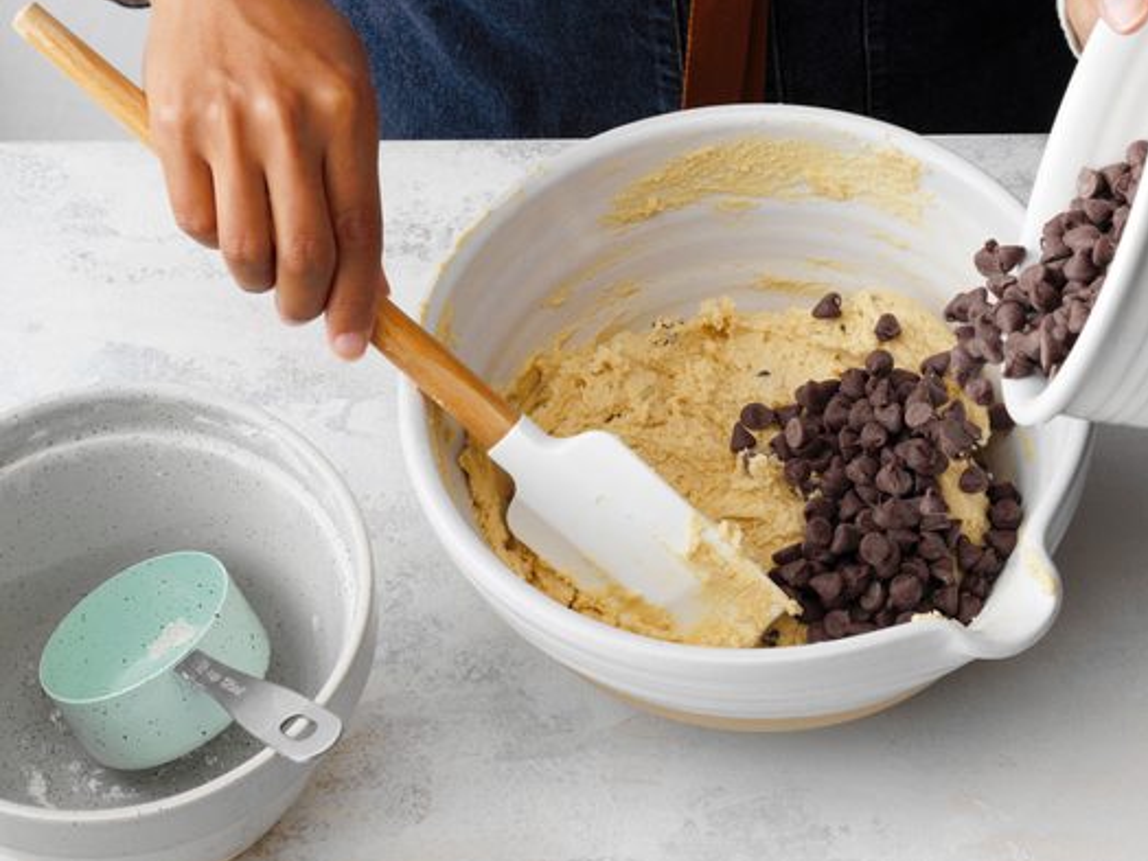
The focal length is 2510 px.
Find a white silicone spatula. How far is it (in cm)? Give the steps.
Position in the image: (546, 472)
Opposite edges: (20, 18), (756, 636)
Apparent size = √((756 - 20)² + (636 - 18)²) = 961 px
True size ≈ 29.6 cm
Distance = focal length × true size / apparent size = 2510 × 29.6 / 961 = 77.3 cm
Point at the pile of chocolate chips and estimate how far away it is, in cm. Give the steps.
Position in the image: (884, 496)
Opposite edges: (831, 294), (910, 618)
Apparent size = √((910 - 831)² + (618 - 294)²) = 333 px
True size ≈ 10.6 cm
Distance = focal length × true size / apparent size = 2510 × 10.6 / 333 = 79.9 cm
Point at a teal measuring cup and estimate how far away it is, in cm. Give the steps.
Position in the image: (171, 669)
Opposite edges: (51, 636), (340, 724)
Apparent size = √((340 - 51)² + (724 - 636)²) = 302 px
True size ≈ 9.0 cm
Distance = focal length × true size / apparent size = 2510 × 9.0 / 302 = 74.8 cm
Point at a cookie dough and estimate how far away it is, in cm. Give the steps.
Position in the image: (697, 423)
Opposite edges: (474, 502), (951, 336)
Apparent size = √((951 - 474)² + (502 - 336)²) = 505 px
True size ≈ 17.1 cm
Distance = focal length × true size / apparent size = 2510 × 17.1 / 505 = 85.0 cm
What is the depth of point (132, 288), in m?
0.913
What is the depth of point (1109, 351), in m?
0.671
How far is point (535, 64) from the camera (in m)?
0.962
